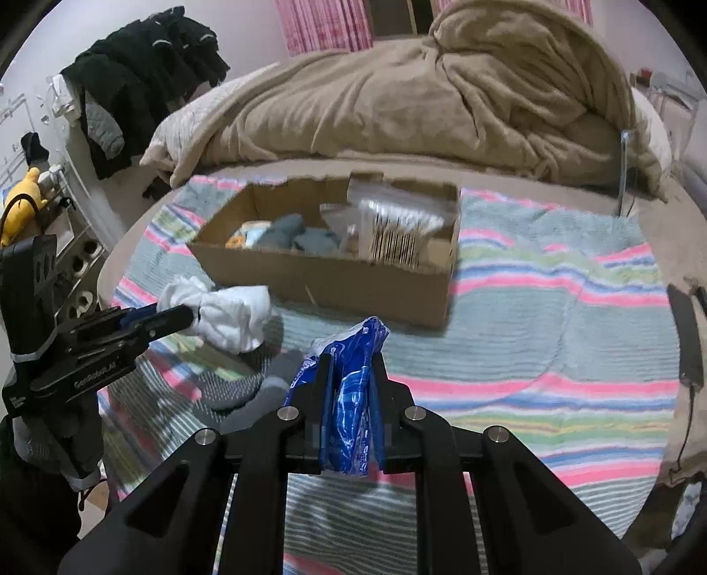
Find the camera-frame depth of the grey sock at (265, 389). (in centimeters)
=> I'd say 18.4 centimeters.
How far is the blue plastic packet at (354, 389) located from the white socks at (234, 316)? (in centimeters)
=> About 13.0 centimeters apart.
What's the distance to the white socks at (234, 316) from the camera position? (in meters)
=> 0.191 meters or so.
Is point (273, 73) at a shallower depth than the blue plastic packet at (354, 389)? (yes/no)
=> No
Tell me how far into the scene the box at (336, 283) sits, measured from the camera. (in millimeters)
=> Close to 206 millimeters.
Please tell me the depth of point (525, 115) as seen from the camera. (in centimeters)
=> 33.5 centimeters, roughly.
